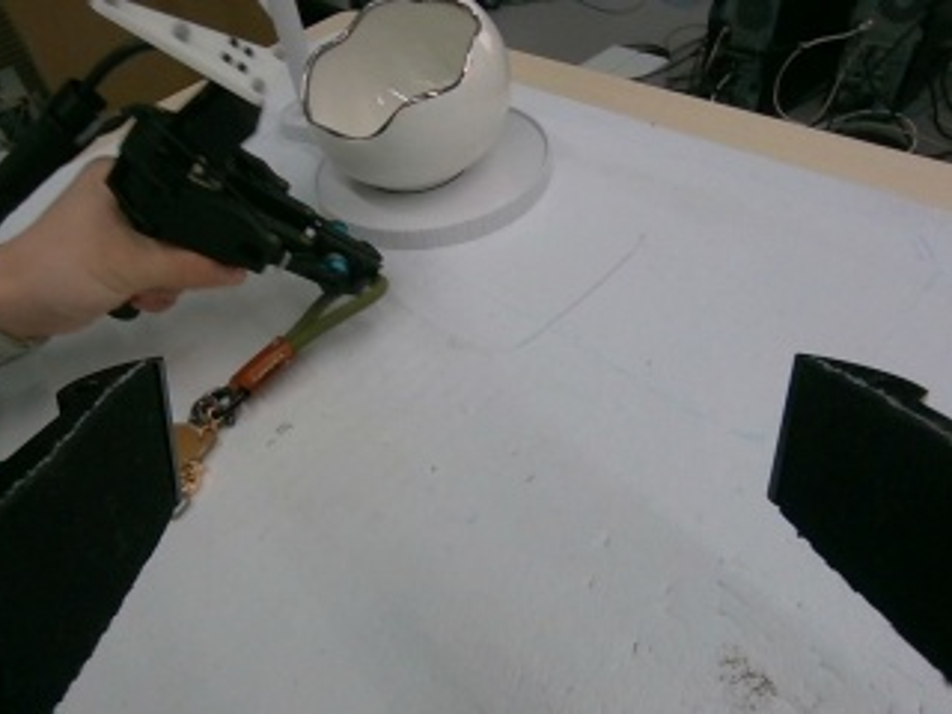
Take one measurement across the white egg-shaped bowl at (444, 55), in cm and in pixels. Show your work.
Real span: about 13.5 cm
Opposite edges: (301, 95), (510, 95)
Span in pixels = 510 - 301 = 209 px
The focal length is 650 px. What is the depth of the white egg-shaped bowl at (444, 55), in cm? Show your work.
Distance = focal length * real span / span in pixels = 650 * 13.5 / 209 = 42.0 cm
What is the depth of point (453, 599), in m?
0.26
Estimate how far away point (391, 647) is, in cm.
24.9
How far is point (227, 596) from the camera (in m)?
0.28
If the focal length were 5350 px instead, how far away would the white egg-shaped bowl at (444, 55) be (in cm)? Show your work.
Distance = focal length * real span / span in pixels = 5350 * 13.5 / 209 = 345.6 cm
